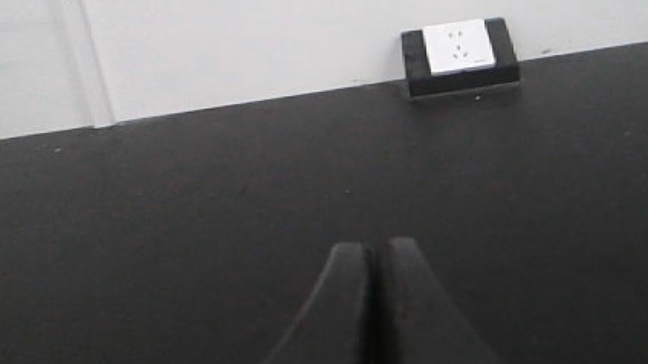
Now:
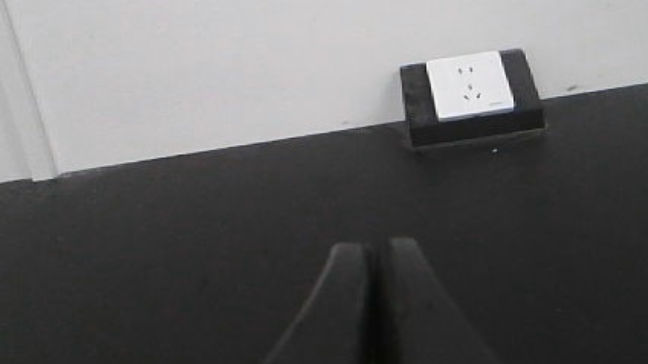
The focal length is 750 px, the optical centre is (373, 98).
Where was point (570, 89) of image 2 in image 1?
[544, 52]
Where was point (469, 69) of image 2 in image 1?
[458, 34]
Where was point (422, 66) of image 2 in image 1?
[419, 32]
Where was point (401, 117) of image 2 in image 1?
[401, 75]
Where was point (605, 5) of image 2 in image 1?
out of view
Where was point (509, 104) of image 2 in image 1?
[491, 61]
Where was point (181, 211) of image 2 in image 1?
[221, 146]
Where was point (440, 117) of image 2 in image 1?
[434, 72]
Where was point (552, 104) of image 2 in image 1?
[528, 64]
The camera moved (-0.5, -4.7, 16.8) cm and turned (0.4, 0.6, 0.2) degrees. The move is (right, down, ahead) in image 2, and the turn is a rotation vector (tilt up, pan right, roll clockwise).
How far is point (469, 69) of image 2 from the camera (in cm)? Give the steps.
Same point in image 1: (458, 34)
Lens distortion: small
Without the rotation = (458, 34) rotated by (-0.4, -0.6, -0.2) degrees = (450, 39)
Shift in y = 39 − 69 = -30 px
Pixels from centre = 39 − 98 = -59 px
Depth = (focal length × move down − pixels from centre × move ahead) ÷ shift = (750 × (-4.7) − (-59) × 16.8) ÷ (-30) = (-3525 − (-991.2)) ÷ (-30) = -2533.8 ÷ (-30) = 84.5 cm
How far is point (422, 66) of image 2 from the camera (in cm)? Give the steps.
Same point in image 1: (419, 32)
Lens distortion: small
Without the rotation = (419, 32) rotated by (-0.4, -0.6, -0.2) degrees = (411, 37)
Shift in y = 37 − 66 = -29 px
Pixels from centre = 37 − 98 = -61 px
Depth = (focal length × move down − pixels from centre × move ahead) ÷ shift = (750 × (-4.7) − (-61) × 16.8) ÷ (-29) = (-3525 − (-1024.8)) ÷ (-29) = -2500.2 ÷ (-29) = 86.2 cm
